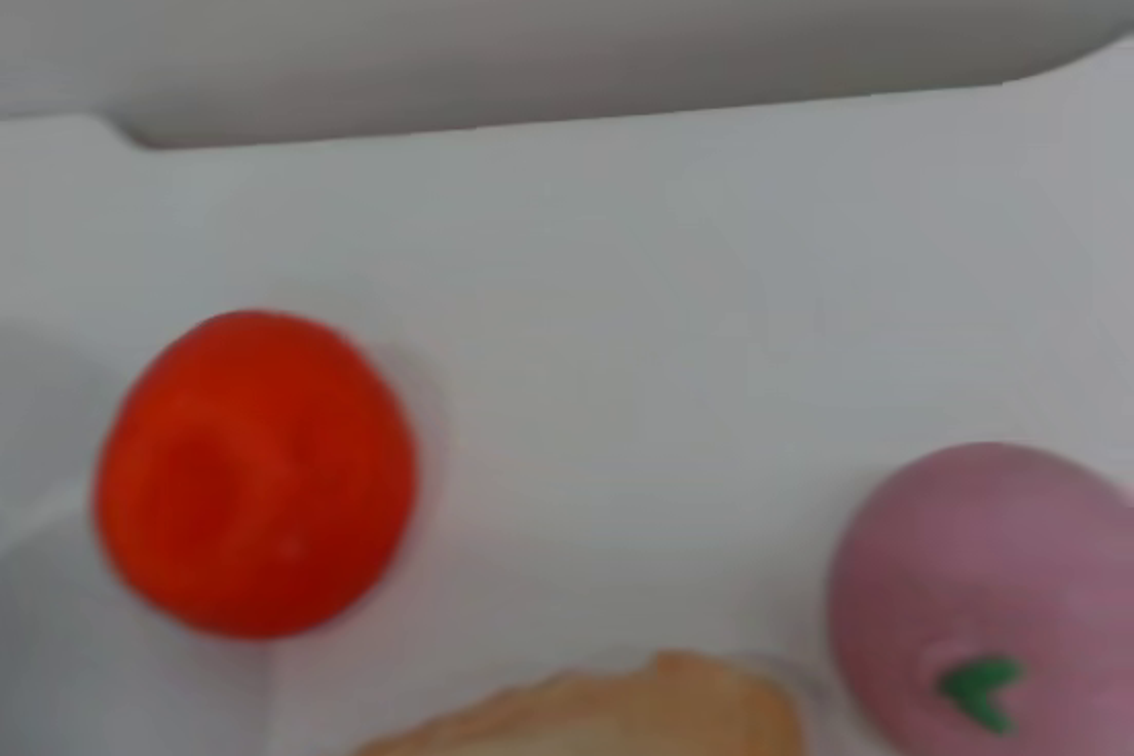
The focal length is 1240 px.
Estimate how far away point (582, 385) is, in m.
0.339
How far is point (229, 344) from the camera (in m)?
0.320
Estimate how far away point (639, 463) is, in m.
0.318
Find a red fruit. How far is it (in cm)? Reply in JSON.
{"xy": [255, 473], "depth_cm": 30.4}
